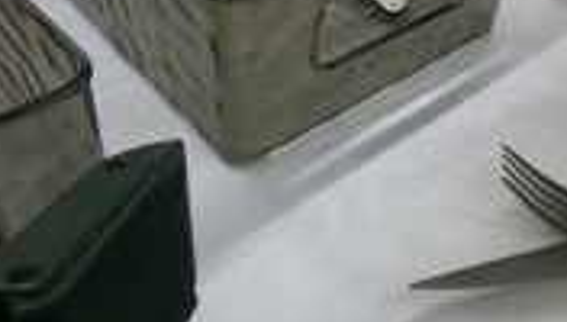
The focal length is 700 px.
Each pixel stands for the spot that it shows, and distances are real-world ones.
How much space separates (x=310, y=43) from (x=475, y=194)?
83mm

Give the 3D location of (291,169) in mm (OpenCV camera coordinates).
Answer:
(4, 3, 264)

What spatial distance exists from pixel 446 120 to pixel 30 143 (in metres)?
0.16

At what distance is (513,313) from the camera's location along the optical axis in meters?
0.22

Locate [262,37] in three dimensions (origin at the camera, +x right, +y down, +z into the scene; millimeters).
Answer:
(-6, -40, 224)

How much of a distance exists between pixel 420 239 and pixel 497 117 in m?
0.07

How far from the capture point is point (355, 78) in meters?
0.27

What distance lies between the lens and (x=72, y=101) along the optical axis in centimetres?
18.4

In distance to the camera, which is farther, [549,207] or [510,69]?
[510,69]

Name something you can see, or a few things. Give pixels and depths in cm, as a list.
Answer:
- knife (555, 255): 23.3 cm
- fork (555, 204): 24.7 cm

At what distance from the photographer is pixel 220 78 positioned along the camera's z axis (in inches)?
9.28

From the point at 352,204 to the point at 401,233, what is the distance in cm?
2.1

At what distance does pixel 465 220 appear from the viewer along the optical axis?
248 millimetres

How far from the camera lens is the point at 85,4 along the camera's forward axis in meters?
0.31

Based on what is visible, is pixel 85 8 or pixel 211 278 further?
pixel 85 8

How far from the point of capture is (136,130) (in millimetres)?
277

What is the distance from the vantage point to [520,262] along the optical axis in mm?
232
